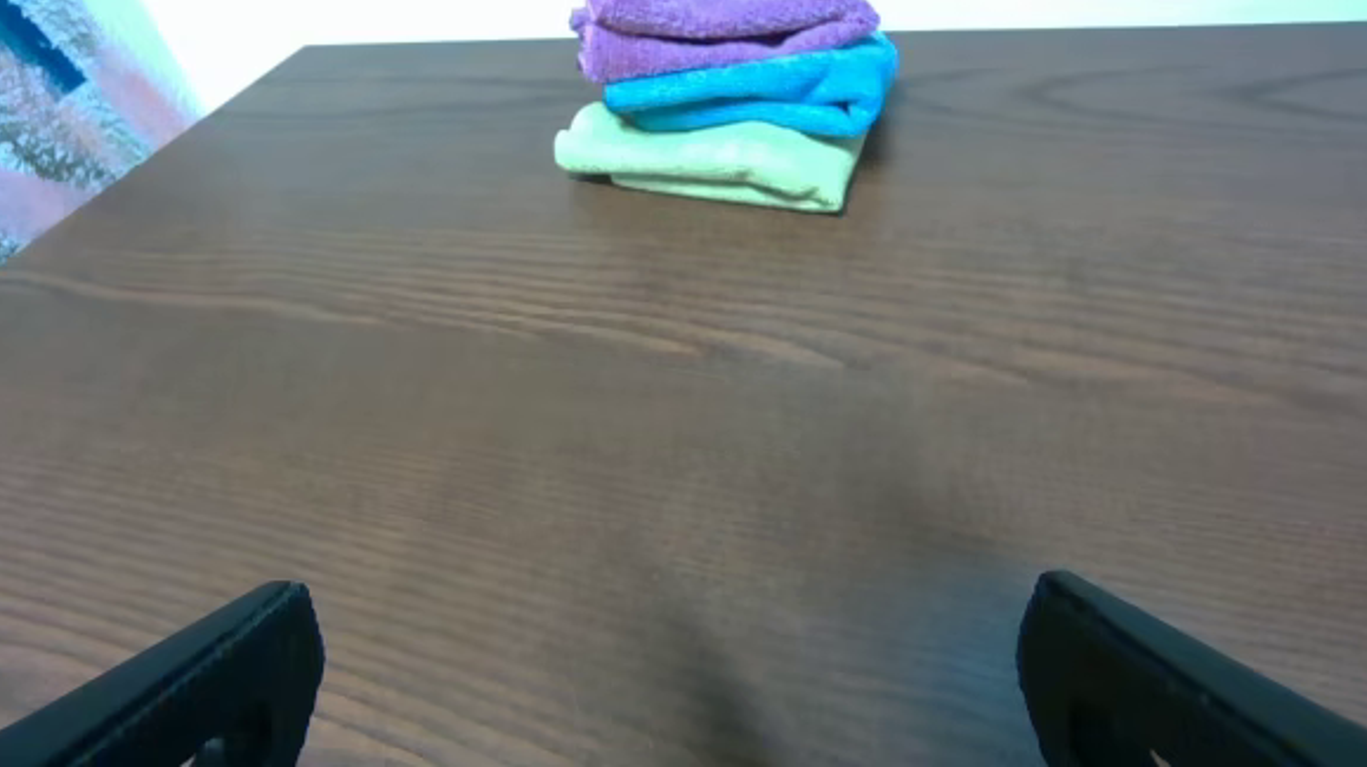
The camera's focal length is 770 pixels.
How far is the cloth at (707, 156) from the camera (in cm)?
42.2
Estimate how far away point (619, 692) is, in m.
0.231
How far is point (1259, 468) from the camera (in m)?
0.258
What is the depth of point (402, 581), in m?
0.267
